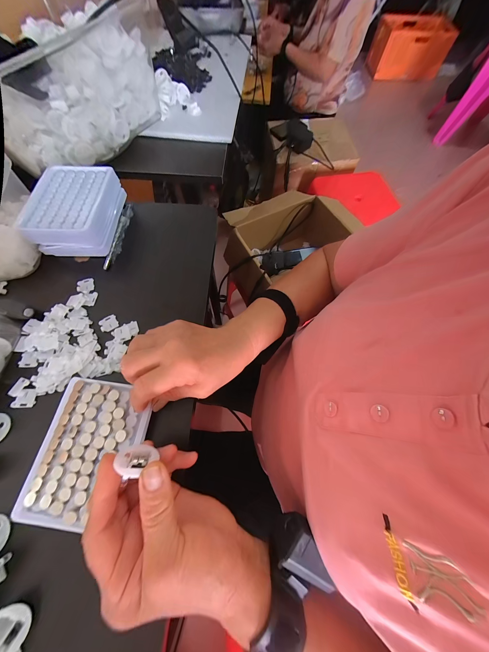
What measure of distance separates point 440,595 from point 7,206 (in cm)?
63.3

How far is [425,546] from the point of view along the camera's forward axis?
0.411 ft

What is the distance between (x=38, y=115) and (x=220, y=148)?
11.99 inches

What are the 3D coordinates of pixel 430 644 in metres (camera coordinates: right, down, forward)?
(0.106, 0.180, 0.121)

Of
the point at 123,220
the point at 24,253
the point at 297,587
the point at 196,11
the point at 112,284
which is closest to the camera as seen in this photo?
the point at 297,587

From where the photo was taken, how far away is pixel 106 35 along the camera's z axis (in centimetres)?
31.0

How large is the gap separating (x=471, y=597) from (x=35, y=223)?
511 millimetres

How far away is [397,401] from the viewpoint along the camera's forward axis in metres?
0.16

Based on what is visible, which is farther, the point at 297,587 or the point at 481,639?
the point at 297,587

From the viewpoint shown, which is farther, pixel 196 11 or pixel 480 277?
pixel 196 11

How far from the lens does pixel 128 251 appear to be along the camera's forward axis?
438 millimetres

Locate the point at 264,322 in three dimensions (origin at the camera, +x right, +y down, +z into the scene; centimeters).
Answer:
(2.4, -0.4, 26.6)

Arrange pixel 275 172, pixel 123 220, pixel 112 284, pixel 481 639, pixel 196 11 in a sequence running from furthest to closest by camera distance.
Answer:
pixel 275 172, pixel 196 11, pixel 112 284, pixel 123 220, pixel 481 639

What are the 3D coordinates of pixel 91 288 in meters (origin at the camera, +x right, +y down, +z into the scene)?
(-0.220, -0.054, 0.308)

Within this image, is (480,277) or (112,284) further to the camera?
(112,284)

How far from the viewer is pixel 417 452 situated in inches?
5.61

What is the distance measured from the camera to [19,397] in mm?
244

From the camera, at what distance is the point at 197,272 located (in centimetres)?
50.0

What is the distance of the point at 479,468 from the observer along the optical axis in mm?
118

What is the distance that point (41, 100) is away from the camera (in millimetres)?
334

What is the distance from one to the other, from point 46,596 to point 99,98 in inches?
24.46

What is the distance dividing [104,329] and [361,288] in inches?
12.34

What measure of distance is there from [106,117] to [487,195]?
1.683ft
